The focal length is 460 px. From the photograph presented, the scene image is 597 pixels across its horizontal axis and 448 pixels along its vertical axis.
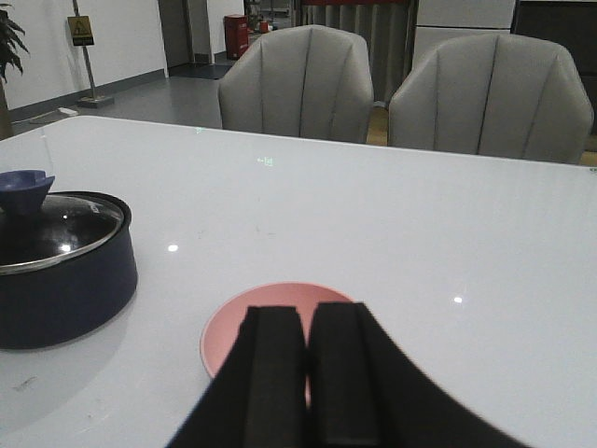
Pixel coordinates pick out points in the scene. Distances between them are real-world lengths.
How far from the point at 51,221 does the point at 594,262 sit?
0.588m

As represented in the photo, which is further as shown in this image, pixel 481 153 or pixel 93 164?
pixel 481 153

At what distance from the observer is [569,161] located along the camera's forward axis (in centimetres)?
105.8

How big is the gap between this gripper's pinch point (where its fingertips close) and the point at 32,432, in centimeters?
32.6

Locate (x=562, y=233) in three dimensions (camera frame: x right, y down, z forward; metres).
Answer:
(0.344, 0.026, 0.598)

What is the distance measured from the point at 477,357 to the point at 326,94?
1053 millimetres

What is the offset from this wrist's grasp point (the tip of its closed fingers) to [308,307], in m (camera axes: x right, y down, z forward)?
(0.008, 0.051, 0.289)

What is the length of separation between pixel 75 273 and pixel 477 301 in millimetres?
387

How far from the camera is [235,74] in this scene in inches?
53.62

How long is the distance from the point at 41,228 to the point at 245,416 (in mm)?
420

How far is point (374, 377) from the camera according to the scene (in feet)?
0.270

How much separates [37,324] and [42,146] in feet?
2.080

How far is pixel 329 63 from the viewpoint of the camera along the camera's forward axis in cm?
133.6

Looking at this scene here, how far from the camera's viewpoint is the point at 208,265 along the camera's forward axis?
0.536 metres

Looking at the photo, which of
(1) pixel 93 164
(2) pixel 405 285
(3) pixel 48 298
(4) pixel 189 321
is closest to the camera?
(3) pixel 48 298

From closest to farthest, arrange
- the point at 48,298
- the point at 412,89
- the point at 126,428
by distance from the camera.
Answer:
the point at 126,428
the point at 48,298
the point at 412,89

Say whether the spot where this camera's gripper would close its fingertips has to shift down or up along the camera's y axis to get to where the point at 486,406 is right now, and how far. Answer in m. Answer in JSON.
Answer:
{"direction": "down", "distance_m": 0.118}

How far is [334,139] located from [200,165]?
0.616 m

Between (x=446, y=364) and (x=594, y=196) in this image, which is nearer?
(x=446, y=364)

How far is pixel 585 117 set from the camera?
102.6 centimetres

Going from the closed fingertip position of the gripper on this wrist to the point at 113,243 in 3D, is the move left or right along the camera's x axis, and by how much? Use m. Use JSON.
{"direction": "left", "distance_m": 0.171}

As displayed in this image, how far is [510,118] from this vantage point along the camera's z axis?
1.168 metres

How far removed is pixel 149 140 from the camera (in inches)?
37.49

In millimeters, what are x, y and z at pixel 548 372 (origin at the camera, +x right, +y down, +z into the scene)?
(213, 134, 391)

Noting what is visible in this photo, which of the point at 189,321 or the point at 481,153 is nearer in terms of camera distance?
the point at 189,321

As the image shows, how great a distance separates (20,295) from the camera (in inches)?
15.25

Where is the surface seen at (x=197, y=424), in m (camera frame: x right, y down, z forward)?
(-0.015, 0.033, 0.072)
